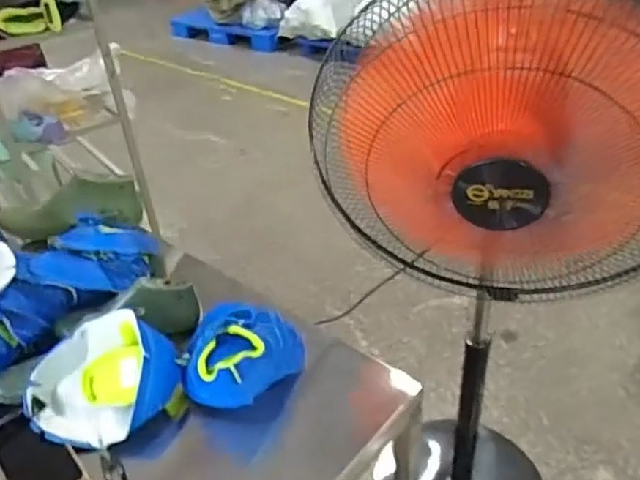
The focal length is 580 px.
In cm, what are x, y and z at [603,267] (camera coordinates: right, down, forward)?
(39.3, 3.8, 79.8)

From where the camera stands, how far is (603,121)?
729 mm

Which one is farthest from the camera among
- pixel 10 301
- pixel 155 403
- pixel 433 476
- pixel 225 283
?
pixel 433 476

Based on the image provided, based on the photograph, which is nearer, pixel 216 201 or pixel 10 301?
pixel 10 301

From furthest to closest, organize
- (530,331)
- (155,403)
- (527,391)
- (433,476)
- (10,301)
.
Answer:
(530,331), (527,391), (433,476), (10,301), (155,403)

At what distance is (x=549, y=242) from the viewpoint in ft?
2.850

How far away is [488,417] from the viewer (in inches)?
65.78

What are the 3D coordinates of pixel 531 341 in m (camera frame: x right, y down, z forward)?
(0.733, 0.352, 1.998)

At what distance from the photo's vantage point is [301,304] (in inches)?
84.06

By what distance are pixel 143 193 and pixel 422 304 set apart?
99.8 cm

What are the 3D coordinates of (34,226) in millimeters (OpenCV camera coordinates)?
(-548, -26, 1106)

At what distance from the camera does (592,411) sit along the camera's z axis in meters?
1.622

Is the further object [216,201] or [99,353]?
[216,201]

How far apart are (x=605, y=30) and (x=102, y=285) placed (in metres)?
0.767

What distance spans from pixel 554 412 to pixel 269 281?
3.596 feet

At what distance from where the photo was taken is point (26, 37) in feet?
4.403

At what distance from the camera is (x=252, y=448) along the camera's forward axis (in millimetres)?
768

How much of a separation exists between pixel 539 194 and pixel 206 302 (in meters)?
0.603

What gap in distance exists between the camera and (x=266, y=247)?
2339 mm

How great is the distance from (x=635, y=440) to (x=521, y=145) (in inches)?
47.97

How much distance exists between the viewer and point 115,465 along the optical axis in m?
0.699

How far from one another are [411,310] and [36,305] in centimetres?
138.6
